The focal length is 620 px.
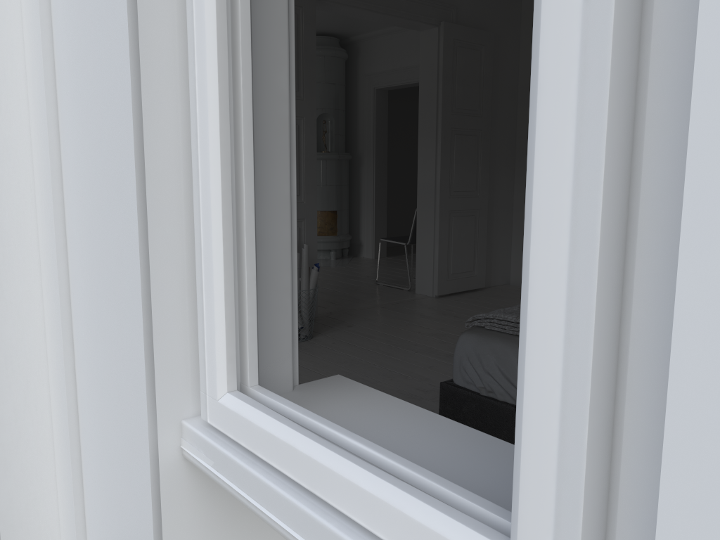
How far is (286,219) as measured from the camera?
0.78 metres

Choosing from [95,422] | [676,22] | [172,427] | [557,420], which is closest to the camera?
[676,22]

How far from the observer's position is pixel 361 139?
801cm

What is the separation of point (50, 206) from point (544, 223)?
147 cm

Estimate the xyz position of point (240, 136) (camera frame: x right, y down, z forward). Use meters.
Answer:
(-0.12, -0.14, 0.64)

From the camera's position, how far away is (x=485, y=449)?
645mm

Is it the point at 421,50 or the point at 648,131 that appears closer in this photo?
the point at 648,131

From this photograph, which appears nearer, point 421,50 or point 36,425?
point 36,425

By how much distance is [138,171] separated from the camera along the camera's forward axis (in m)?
0.68

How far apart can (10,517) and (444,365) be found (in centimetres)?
240

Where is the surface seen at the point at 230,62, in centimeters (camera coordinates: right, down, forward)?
(-13, -21, 64)

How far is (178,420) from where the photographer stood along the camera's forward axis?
0.72 metres

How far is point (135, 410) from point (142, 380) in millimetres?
90

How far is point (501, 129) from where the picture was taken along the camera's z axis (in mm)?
5937

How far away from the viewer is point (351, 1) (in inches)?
182

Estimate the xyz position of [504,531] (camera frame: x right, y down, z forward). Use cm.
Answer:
(10, 18, 42)

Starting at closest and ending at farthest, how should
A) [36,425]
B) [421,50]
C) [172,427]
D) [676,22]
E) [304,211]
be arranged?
[676,22]
[172,427]
[36,425]
[304,211]
[421,50]

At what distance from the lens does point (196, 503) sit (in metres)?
0.74

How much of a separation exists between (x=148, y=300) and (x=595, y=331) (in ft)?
1.73

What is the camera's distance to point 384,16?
4.90 metres

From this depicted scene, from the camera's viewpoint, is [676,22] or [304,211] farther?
[304,211]

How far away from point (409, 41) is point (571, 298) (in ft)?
24.2

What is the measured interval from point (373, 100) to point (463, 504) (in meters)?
7.66
